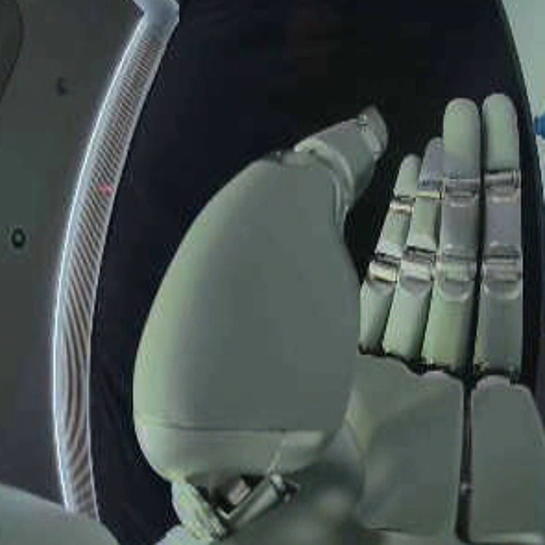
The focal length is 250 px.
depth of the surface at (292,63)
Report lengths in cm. ~68 centimetres
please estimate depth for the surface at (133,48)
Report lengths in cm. ~111 centimetres
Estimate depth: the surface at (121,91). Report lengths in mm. ~1117 millimetres
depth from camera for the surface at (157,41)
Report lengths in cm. ~118 centimetres
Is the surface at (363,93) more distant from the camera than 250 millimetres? yes
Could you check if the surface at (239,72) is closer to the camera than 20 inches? no
